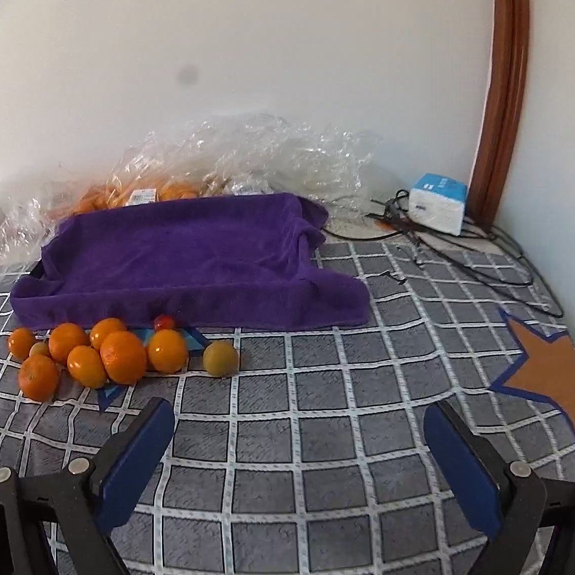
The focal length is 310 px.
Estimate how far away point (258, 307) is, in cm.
26.0
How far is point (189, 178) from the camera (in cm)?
45.3
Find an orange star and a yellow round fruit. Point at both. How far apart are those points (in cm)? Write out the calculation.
Orange star: pixel (550, 373), depth: about 23.0 cm
Yellow round fruit: pixel (220, 359), depth: about 22.4 cm
Offset across the image: about 31.0 cm
Depth offset = 23.0 - 22.4 = 0.6 cm
Distance = sqrt(offset across the image^2 + depth offset^2) = sqrt(31.0^2 + 0.6^2) = 31.0 cm
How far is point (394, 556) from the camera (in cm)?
13.4
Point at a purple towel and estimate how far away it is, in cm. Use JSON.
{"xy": [214, 261], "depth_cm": 32.6}
